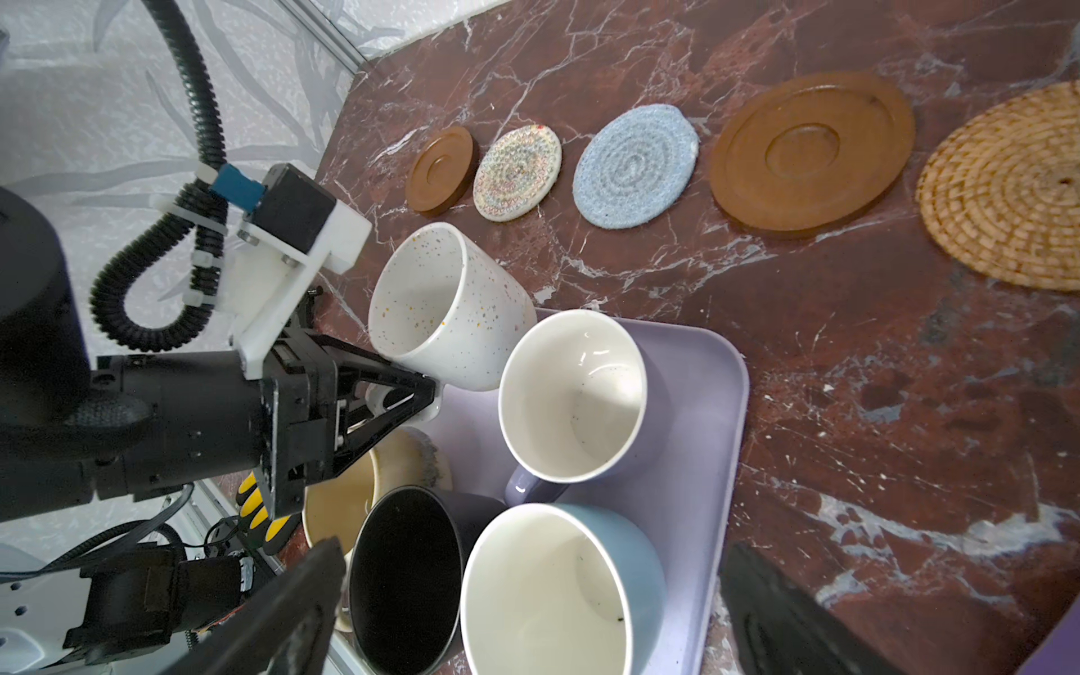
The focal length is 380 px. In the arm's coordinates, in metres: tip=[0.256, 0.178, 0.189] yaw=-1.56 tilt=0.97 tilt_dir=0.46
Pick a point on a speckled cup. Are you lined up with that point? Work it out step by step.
Speckled cup: pixel (451, 315)
Where the gripper would land if it went straight down: (675, 520)
Offset right in the image ≈ -0.084 m
Offset up in the image ≈ 0.104 m
Image right, in the arm's axes = (cos(yaw), sin(yaw)) = (cos(-1.56), sin(-1.56)) = (0.011, -1.000)
Image up, in the arm's axes = (-sin(yaw), cos(yaw)) = (1.000, 0.011)
Move = offset right * image right + offset up * image up = -0.084 * (0.011, -1.000) + 0.104 * (1.000, 0.011) = (0.103, 0.085) m
Target = tip + move = (0.256, 0.178) + (0.103, 0.085) = (0.359, 0.263) m
Length of the move = sqrt(0.103^2 + 0.085^2) = 0.134 m
Lined up (within 0.02 m)? 0.134 >= 0.02, so no
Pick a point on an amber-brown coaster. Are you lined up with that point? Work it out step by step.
Amber-brown coaster: pixel (811, 151)
Where the gripper would land if it went straight down: (675, 520)
Offset right in the image ≈ 0.116 m
Offset up in the image ≈ 0.210 m
Image right, in the arm's axes = (cos(yaw), sin(yaw)) = (cos(-1.56), sin(-1.56)) = (0.011, -1.000)
Image up, in the arm's axes = (-sin(yaw), cos(yaw)) = (1.000, 0.011)
Move = offset right * image right + offset up * image up = 0.116 * (0.011, -1.000) + 0.210 * (1.000, 0.011) = (0.211, -0.114) m
Target = tip + move = (0.256, 0.178) + (0.211, -0.114) = (0.467, 0.064) m
Length of the move = sqrt(0.211^2 + (-0.114)^2) = 0.240 m
Lined up (within 0.02 m)? 0.240 >= 0.02, so no
